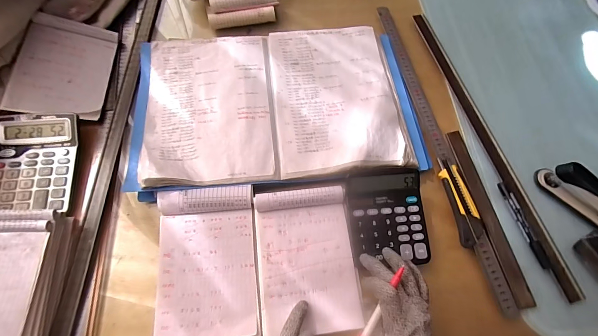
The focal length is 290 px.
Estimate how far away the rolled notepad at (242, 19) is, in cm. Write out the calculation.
Edge pixels: (208, 22), (275, 14)
Actual size parallel to the image plane ~ 14.2 cm
Apparent size = sqrt((275 - 208)**2 + (22 - 14)**2) = 67 px
Distance = focal length * actual size / apparent size = 290 * 14.2 / 67 = 61.5 cm
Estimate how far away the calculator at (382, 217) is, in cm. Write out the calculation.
Edge pixels: (416, 170), (416, 264)
Actual size parallel to the image plane ~ 14.2 cm
Apparent size = 264 - 170 = 94 px
Distance = focal length * actual size / apparent size = 290 * 14.2 / 94 = 43.8 cm
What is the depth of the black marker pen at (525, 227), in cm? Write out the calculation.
Edge pixels: (500, 182), (548, 269)
Actual size parallel to the image plane ~ 15.9 cm
Apparent size = sqrt((548 - 500)**2 + (269 - 182)**2) = 99 px
Distance = focal length * actual size / apparent size = 290 * 15.9 / 99 = 46.6 cm
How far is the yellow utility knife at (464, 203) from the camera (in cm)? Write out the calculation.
Edge pixels: (446, 159), (481, 238)
Actual size parallel to the image plane ~ 13.8 cm
Apparent size = sqrt((481 - 446)**2 + (238 - 159)**2) = 86 px
Distance = focal length * actual size / apparent size = 290 * 13.8 / 86 = 46.5 cm
